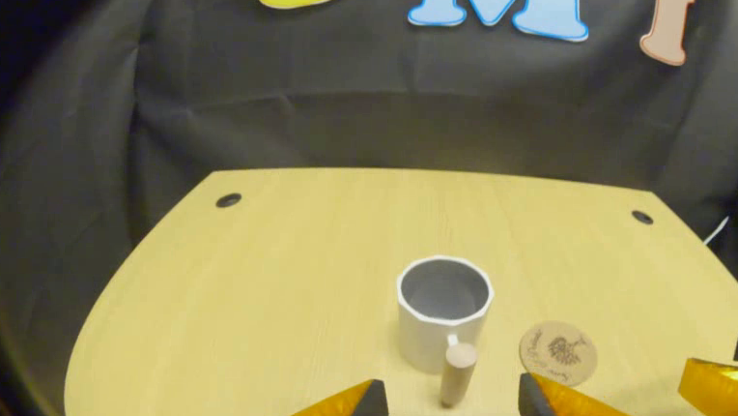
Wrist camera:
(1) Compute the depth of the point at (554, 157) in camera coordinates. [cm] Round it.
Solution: 73 cm.
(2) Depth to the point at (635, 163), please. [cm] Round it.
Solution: 56 cm.
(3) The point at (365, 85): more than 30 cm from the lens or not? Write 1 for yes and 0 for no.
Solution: 1
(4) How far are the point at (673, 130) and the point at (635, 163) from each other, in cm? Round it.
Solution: 16 cm.
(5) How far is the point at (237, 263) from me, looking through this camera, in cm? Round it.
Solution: 36 cm.
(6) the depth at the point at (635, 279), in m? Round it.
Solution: 0.27 m.
